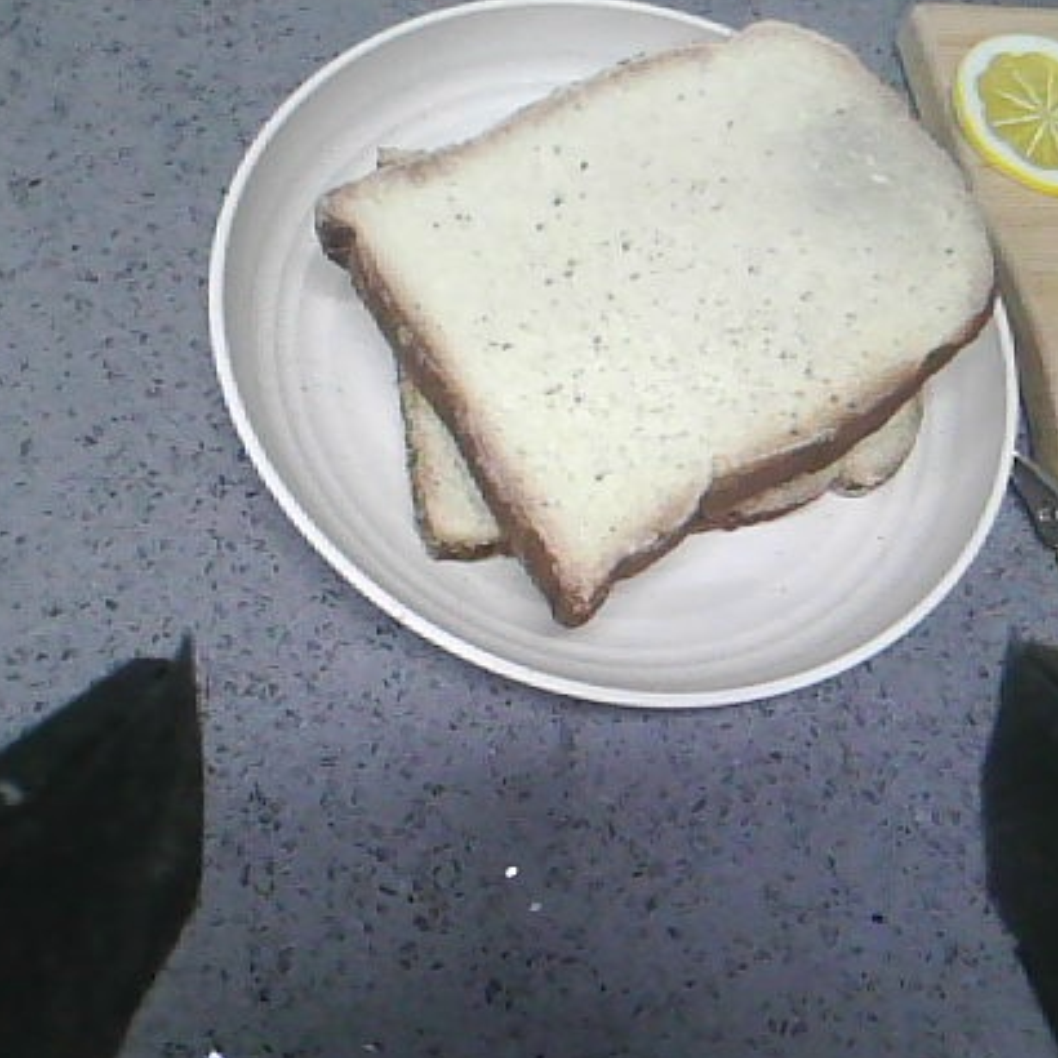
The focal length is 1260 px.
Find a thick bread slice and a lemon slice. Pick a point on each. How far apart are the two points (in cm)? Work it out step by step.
Thick bread slice: at (677, 282), depth: about 28.4 cm
Lemon slice: at (1043, 109), depth: about 38.6 cm
Difference across the image: about 13.4 cm
Depth difference = 38.6 - 28.4 = 10.2 cm
Distance = sqrt(difference across the image^2 + depth difference^2) = sqrt(13.4^2 + 10.2^2) = 16.8 cm
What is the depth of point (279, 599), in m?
0.283
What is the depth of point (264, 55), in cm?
35.2
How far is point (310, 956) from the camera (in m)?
0.251
